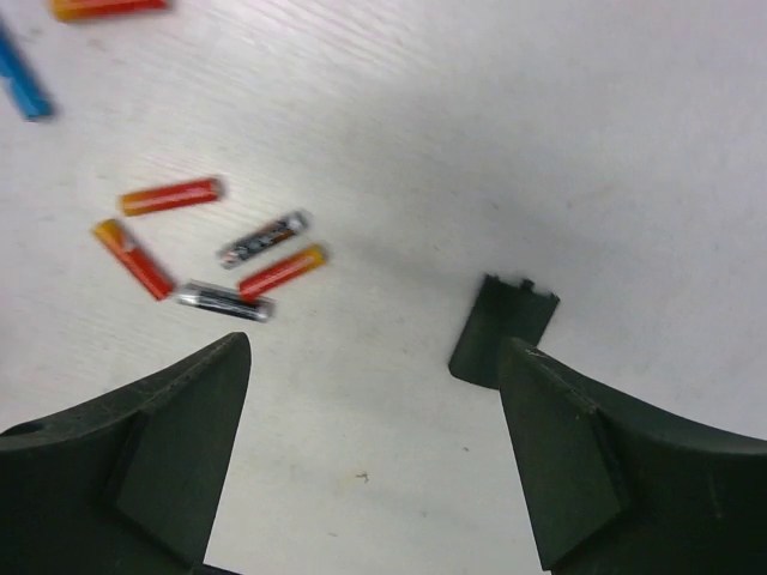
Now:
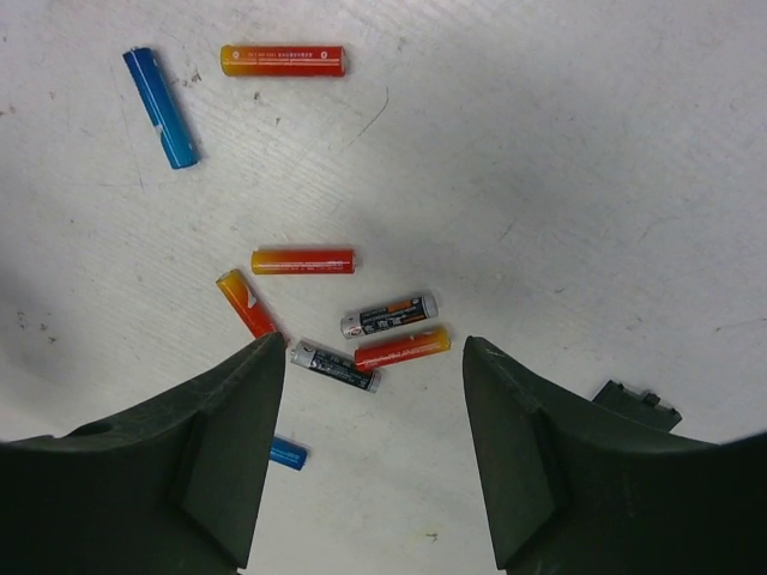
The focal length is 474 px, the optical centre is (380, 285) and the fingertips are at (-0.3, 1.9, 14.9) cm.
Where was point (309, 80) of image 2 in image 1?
[141, 18]
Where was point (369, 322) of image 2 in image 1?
[243, 248]
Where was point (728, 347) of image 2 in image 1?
[583, 221]
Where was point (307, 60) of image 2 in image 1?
out of view
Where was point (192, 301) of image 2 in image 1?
[78, 261]
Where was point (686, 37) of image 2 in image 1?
out of view
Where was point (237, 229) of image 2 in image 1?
[104, 177]
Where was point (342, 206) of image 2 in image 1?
[197, 138]
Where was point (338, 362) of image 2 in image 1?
[224, 296]
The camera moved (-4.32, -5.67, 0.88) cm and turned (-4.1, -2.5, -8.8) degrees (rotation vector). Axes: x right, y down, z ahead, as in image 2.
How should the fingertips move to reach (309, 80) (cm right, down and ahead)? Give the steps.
In image 1: (141, 18)
Lens distortion: small
Without the rotation = (141, 18) rotated by (4.1, 2.5, 8.8) degrees = (203, -56)
Disparity in y = -56 - 80 = -136 px
Pixels from centre = -56 - 285 = -341 px
Depth = (focal length * move down - pixels from centre * move ahead) / disparity = (474 * (-5.67) - (-341) * 0.88) / (-136) = (-2687.58 - (-300.08)) / (-136) = -2387.5 / (-136) = 17.6 cm
Right of the camera = (x - centre x) * depth / focal length = (309 - 380) * 17.6 / 474 = -2.6 cm
Down from the camera = (y - centre y) * depth / focal length = (80 - 285) * 17.6 / 474 = -7.6 cm
From the fingertips = (right, down, depth) - fingertips = (-2.6, -7.6, 17.6) - (-0.3, 1.9, 14.9) = (-2.3, -9.5, 2.7) cm
Between the fingers? no
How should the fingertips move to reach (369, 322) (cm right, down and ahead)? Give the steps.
In image 1: (243, 248)
Lens distortion: small
Without the rotation = (243, 248) rotated by (4.1, 2.5, 8.8) degrees = (274, 195)
Disparity in y = 195 - 322 = -127 px
Pixels from centre = 195 - 285 = -90 px
Depth = (focal length * move down - pixels from centre * move ahead) / disparity = (474 * (-5.67) - (-90) * 0.88) / (-127) = (-2687.58 - (-79.2)) / (-127) = -2608.38 / (-127) = 20.5 cm
Right of the camera = (x - centre x) * depth / focal length = (369 - 380) * 20.5 / 474 = -0.5 cm
Down from the camera = (y - centre y) * depth / focal length = (322 - 285) * 20.5 / 474 = 1.6 cm
From the fingertips = (right, down, depth) - fingertips = (-0.5, 1.6, 20.5) - (-0.3, 1.9, 14.9) = (-0.2, -0.3, 5.6) cm
Between the fingers? no
